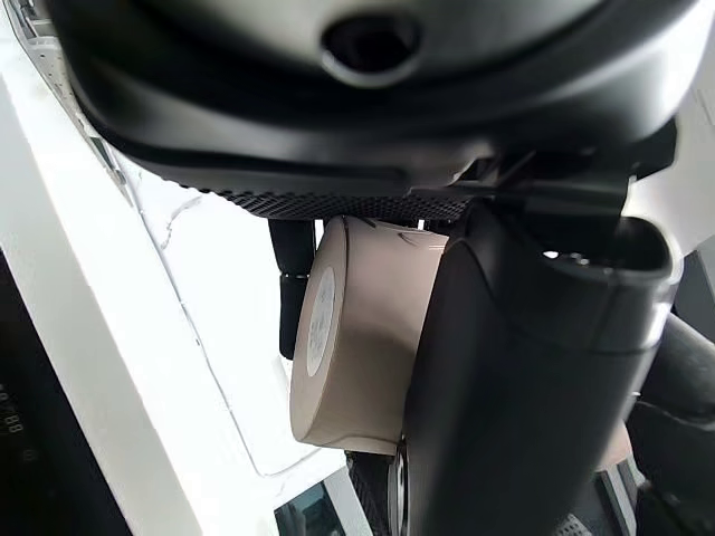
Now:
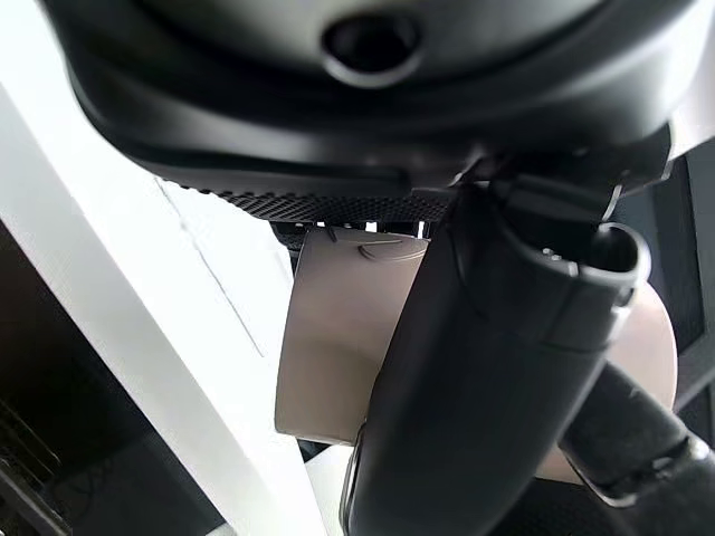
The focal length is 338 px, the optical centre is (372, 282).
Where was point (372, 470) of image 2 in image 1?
on the gripper
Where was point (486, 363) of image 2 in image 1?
on the gripper
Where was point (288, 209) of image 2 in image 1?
on the gripper
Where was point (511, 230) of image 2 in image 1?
on the gripper
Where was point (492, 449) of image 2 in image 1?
on the gripper
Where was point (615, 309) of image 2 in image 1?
on the gripper
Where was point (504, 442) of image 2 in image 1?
on the gripper
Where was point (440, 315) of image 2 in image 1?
on the gripper
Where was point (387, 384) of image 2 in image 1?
on the gripper
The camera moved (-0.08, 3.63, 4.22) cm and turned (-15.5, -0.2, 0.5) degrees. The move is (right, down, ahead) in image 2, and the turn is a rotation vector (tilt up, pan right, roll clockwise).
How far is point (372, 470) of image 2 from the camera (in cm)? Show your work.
Match in image 1: it moves with the camera, so can't triangulate
Estimated depth ~ 7.9 cm
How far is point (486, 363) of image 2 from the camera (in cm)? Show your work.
Match in image 1: it moves with the camera, so can't triangulate
Estimated depth ~ 6.1 cm
